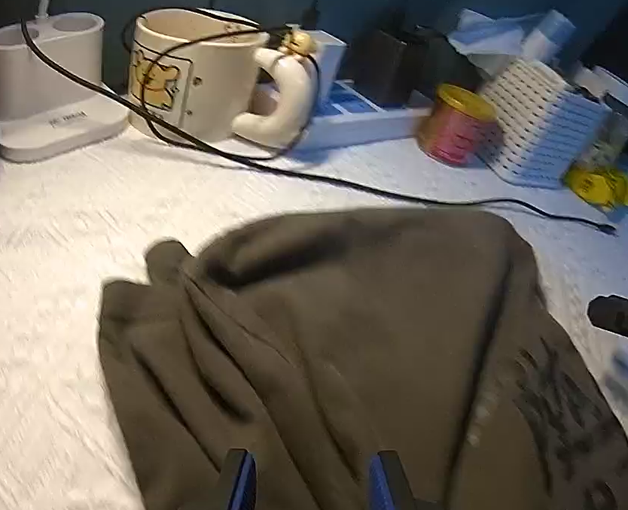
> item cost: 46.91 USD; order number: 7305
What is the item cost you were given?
46.91 USD
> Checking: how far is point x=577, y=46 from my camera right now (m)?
0.396 meters
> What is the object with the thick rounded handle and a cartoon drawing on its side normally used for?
Holding drinks
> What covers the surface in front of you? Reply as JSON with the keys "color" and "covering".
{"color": "white", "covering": "textured cloth"}
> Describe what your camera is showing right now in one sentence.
A dark olive garment lies on a white textured cloth in front of my gripper, with a cartoon mug, a black cable, a pink container with a yellow lid and a white woven basket behind it.
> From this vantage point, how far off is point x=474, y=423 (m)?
0.178 meters
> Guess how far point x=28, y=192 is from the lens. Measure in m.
0.237 meters
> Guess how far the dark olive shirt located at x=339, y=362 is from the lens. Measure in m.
0.177 meters
